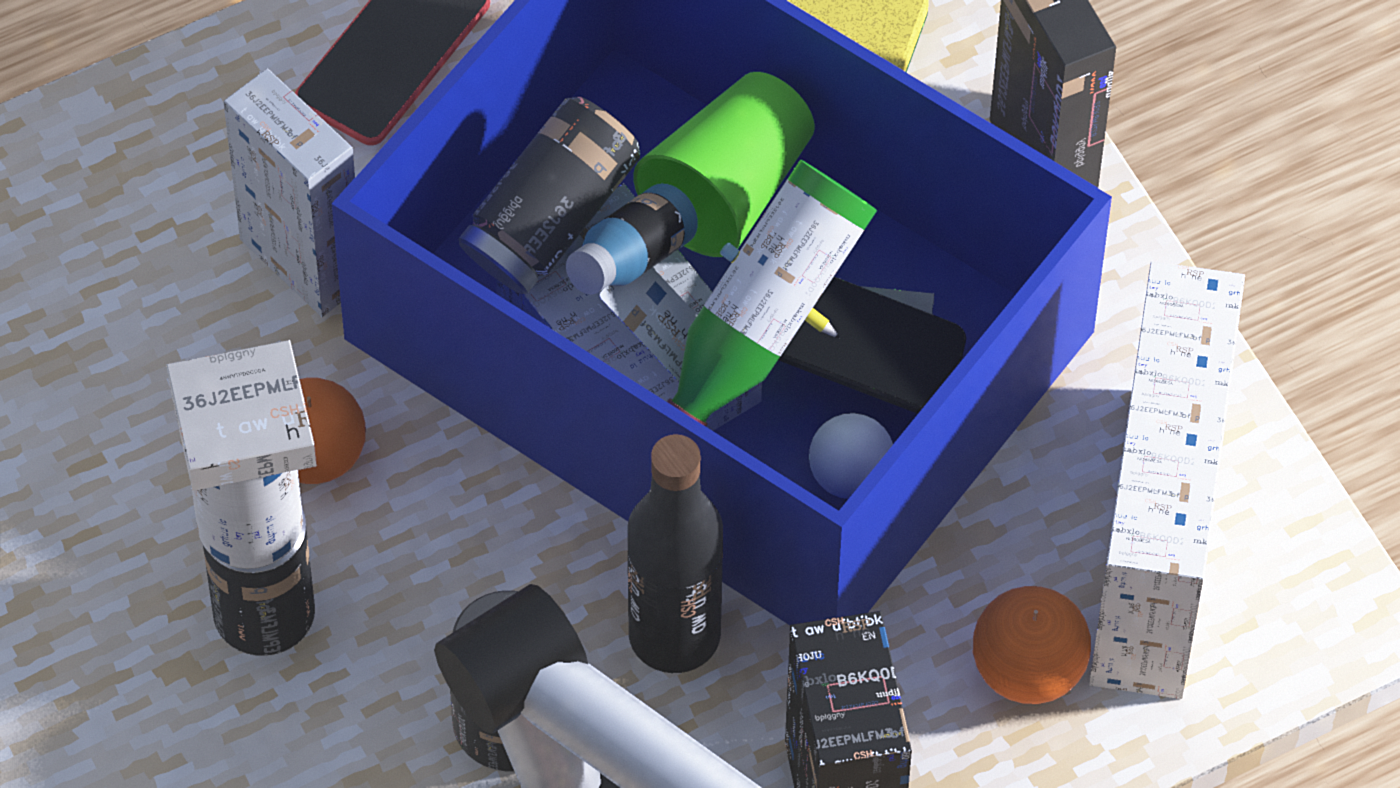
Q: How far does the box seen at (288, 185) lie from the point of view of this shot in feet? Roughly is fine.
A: approx. 12ft
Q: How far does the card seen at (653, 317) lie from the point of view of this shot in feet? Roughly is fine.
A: approx. 12ft
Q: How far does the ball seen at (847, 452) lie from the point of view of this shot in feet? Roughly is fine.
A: approx. 12ft
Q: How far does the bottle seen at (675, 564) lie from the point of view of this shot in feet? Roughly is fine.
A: approx. 12ft
